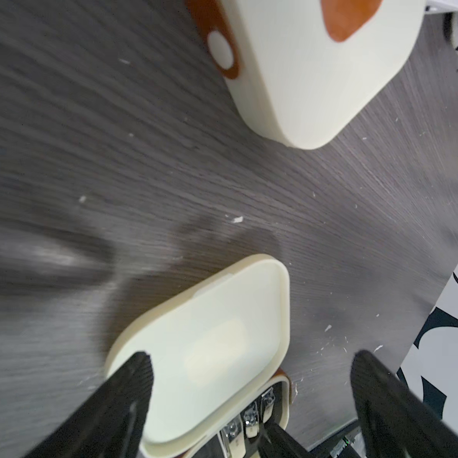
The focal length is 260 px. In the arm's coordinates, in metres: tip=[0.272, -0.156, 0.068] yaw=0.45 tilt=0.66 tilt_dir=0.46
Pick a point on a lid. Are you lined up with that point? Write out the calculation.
Lid: at (213, 337)
Where the gripper would land if lowered vertically: (188, 294)
Gap right in the image ~ 0.012 m
Gap up in the image ~ -0.036 m
Image right, in the arm's axes = (cos(yaw), sin(yaw)) = (cos(0.45), sin(0.45)) = (0.900, 0.435)
Image up, in the arm's axes = (-sin(yaw), cos(yaw)) = (-0.435, 0.900)
Move = gap right * image right + gap up * image up = 0.012 * (0.900, 0.435) + (-0.036) * (-0.435, 0.900) = (0.026, -0.027) m
New position = tip + move = (0.272, -0.156) + (0.026, -0.027) = (0.298, -0.183) m
Length of the move = sqrt(0.026**2 + (-0.027)**2) = 0.037 m
Lined up (within 0.02 m)? 0.037 >= 0.02, so no
